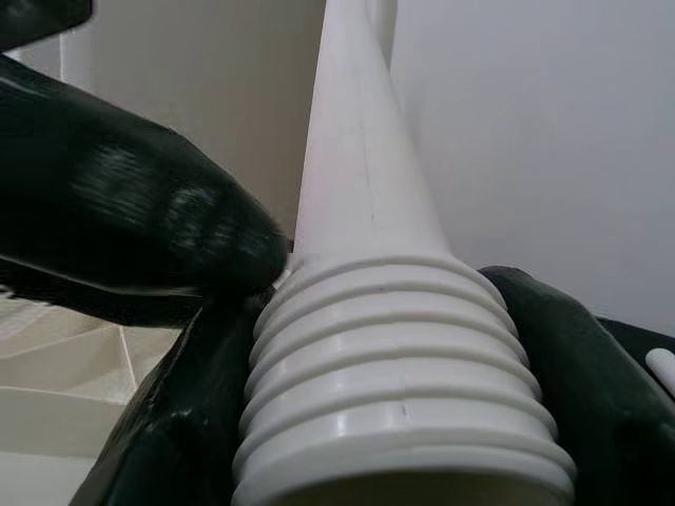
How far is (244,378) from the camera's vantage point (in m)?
0.064

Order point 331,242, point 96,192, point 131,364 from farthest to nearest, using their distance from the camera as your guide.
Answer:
1. point 131,364
2. point 331,242
3. point 96,192

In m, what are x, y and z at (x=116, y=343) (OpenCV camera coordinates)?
(-0.153, 0.065, 0.294)

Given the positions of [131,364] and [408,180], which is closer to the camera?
[408,180]

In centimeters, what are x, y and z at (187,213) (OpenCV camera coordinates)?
(-2.2, -0.5, 6.1)

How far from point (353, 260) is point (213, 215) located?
0.022 meters

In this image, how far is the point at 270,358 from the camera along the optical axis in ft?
0.198

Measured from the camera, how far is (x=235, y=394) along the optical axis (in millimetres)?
62

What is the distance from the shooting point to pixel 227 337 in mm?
68

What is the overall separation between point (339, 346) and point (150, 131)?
4.2 centimetres

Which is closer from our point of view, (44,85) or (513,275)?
(44,85)

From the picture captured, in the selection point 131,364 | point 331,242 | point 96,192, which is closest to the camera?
point 96,192

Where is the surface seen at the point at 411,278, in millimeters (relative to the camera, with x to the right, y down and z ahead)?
(11, 4, 60)

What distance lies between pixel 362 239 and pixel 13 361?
0.273 metres

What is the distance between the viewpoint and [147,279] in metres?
0.063

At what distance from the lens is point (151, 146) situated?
0.061 m

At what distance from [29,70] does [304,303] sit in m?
0.050

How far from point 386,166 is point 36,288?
89 mm

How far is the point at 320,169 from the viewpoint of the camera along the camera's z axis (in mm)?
97

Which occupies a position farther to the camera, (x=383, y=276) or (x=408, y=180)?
(x=408, y=180)

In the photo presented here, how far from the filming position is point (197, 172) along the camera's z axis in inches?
2.51

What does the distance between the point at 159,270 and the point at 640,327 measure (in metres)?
0.548

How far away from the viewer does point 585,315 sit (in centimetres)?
6.6
